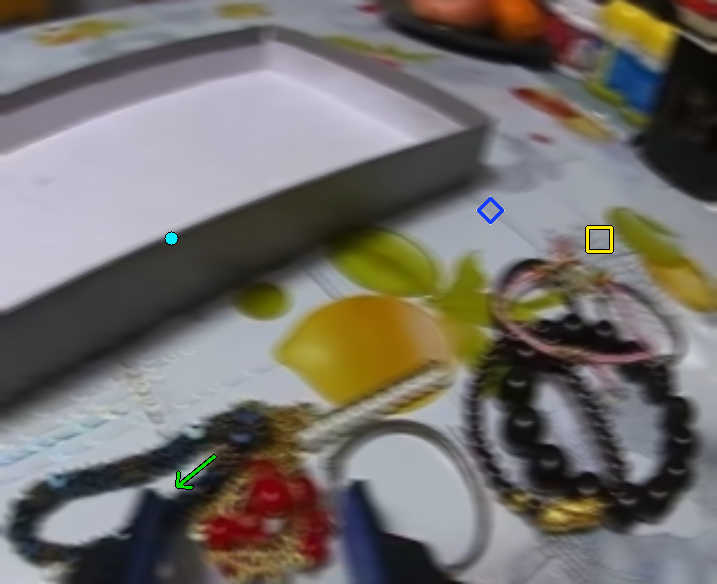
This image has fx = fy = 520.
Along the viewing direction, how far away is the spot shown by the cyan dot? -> Approx. 14.9 cm.
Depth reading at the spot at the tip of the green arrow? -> Approx. 12.8 cm.
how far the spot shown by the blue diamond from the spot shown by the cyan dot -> Approx. 16.8 cm.
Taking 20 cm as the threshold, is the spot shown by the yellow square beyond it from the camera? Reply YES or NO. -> YES.
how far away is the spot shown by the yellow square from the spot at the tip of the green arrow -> Approx. 24.0 cm.
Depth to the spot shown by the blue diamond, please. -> Approx. 26.0 cm.
